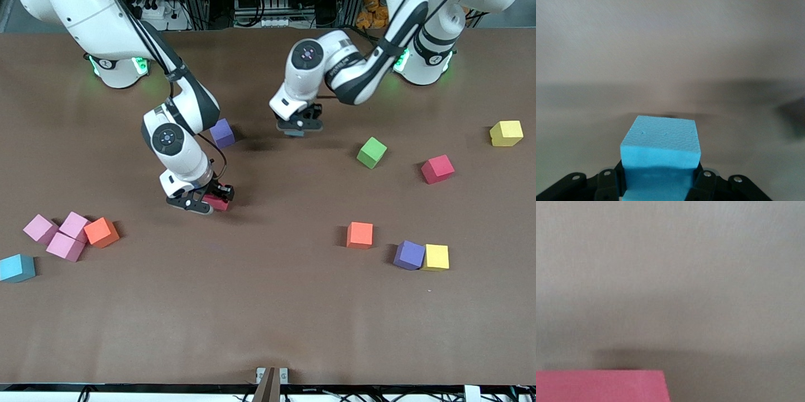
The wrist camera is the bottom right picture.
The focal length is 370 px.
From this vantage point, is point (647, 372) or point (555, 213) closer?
point (647, 372)

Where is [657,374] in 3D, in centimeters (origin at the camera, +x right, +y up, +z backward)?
(-0.6, -3.1, -16.0)

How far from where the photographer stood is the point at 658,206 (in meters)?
0.183

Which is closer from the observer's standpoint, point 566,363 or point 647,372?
point 647,372

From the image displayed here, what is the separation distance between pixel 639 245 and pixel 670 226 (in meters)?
0.018

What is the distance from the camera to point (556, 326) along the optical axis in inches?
7.52

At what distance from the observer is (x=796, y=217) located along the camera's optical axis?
0.606 feet

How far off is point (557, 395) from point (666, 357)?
2.80 inches

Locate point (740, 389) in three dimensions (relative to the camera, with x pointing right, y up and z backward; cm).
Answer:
(3.6, -4.5, -19.7)

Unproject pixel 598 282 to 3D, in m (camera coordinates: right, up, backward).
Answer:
(-0.037, 0.010, -0.188)

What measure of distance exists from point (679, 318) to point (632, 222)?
2.13 inches

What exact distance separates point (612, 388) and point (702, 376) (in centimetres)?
6.5

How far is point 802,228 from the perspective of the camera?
18.5 cm

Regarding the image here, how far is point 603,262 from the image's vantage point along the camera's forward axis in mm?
187

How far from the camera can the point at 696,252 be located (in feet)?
0.612

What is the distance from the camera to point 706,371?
0.195 m

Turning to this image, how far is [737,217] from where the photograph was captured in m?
0.184

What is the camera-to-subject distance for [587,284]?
7.41 inches

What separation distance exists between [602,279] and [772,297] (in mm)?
85

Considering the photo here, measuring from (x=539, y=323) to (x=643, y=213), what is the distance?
79 mm
